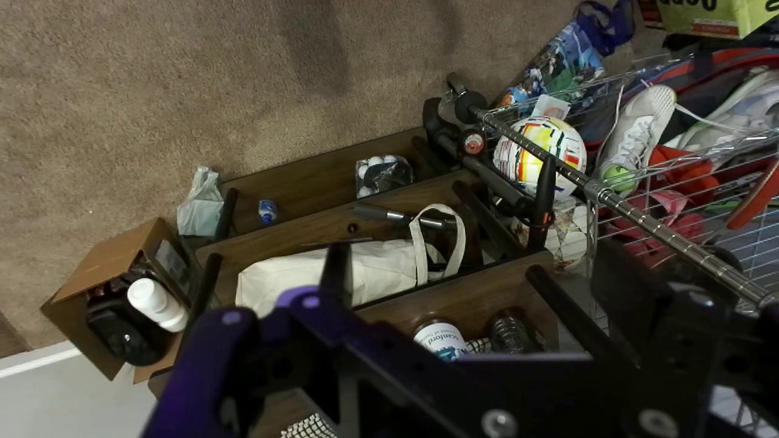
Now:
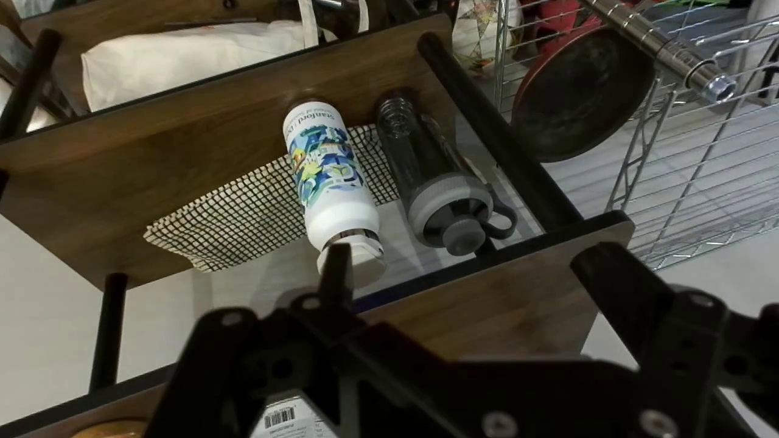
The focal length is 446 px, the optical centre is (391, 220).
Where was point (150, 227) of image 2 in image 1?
[284, 433]
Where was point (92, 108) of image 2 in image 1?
hidden
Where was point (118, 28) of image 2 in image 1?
[266, 250]
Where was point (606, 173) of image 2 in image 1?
hidden
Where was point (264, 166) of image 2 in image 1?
hidden
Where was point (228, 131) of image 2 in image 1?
hidden
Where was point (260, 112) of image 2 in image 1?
hidden
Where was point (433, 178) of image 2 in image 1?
hidden
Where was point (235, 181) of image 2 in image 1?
hidden
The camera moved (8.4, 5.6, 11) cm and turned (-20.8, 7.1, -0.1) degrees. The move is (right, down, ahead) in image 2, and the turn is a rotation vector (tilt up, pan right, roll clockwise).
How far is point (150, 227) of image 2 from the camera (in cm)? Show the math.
Same point in image 1: (284, 433)
Lens distortion: small
Corrected for the turn = (284, 433) rotated by (20.8, -7.1, 0.1) degrees = (236, 261)
Disparity in x = 236 − 150 = 86 px
Pixels from centre = 236 − 391 = -155 px
Depth = (focal length × move right − pixels from centre × move ahead) / disparity = (446 × 8.4 − (-155) × 11) / 86 = (3746.4 − (-1705)) / 86 = 5451.4 / 86 = 63.4 cm
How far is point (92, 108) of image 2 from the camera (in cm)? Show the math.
Same point in image 1: hidden, so can't triangulate
Depth ≈ 72.1 cm
